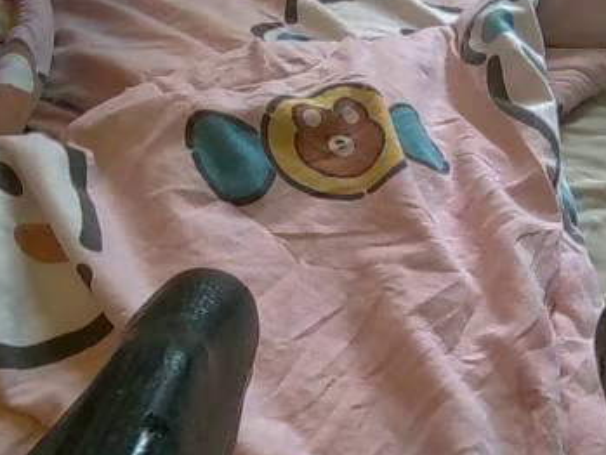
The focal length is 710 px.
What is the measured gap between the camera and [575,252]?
0.357 metres

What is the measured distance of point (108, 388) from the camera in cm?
7.2

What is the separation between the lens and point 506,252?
0.333 meters

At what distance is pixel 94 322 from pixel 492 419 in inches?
6.60

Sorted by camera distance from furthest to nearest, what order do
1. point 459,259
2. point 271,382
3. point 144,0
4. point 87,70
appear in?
point 144,0 > point 87,70 > point 459,259 > point 271,382

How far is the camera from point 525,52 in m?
0.424

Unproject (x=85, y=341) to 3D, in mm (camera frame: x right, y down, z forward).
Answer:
(-87, 46, 289)

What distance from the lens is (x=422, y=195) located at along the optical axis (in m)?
0.353

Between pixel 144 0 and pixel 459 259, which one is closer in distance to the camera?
pixel 459 259

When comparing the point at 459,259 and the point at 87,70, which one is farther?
the point at 87,70

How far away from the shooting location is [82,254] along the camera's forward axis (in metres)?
0.302

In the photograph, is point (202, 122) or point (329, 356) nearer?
point (329, 356)

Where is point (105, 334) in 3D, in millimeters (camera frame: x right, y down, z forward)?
(-81, 44, 293)

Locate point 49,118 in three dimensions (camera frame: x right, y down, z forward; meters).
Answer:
(-0.154, -0.065, 0.447)

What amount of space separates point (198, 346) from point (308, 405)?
0.681 feet

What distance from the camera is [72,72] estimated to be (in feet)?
1.588

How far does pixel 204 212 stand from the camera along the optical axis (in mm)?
333

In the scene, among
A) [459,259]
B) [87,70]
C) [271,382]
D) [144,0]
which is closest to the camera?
[271,382]

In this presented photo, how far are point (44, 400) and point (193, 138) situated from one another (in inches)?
5.67

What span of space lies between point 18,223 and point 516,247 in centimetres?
22.7

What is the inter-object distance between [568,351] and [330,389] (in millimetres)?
114

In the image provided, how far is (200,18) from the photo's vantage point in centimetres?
54.5

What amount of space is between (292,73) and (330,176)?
2.93 inches
